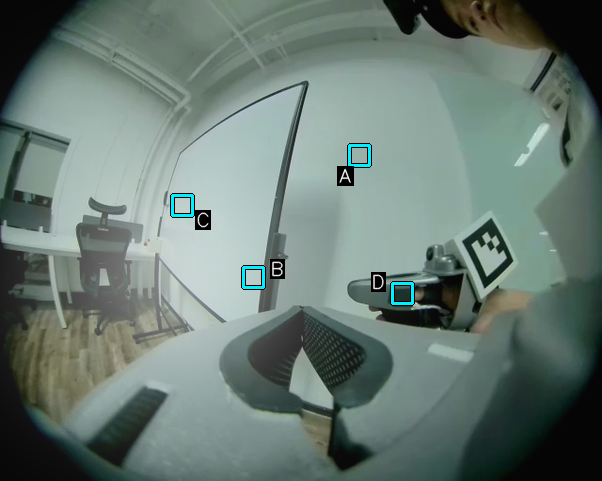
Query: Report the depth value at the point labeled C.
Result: I'd say 65.4 centimeters.
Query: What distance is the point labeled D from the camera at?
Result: I'd estimate 13.2 centimeters.
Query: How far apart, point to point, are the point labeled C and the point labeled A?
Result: I'd say 102.0 centimeters.
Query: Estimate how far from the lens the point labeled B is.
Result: Looks like 35.2 centimeters.
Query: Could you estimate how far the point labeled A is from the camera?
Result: Close to 66.6 centimeters.
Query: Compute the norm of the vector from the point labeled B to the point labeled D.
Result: About 32.5 centimeters apart.
